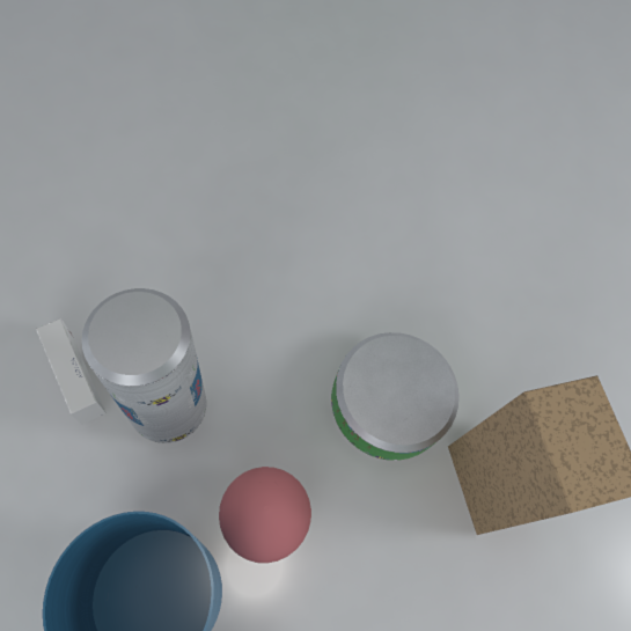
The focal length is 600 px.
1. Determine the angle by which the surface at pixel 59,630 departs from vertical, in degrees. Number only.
0
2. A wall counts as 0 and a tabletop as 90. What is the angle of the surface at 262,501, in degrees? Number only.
81
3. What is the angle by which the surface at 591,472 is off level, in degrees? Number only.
0
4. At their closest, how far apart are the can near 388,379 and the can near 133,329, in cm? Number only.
8.8
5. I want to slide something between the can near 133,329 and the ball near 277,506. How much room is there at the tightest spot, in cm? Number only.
4.7
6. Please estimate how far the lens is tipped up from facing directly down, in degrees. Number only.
25
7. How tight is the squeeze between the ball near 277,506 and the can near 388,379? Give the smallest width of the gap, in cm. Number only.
4.9
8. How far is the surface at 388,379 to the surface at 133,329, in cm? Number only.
18.0
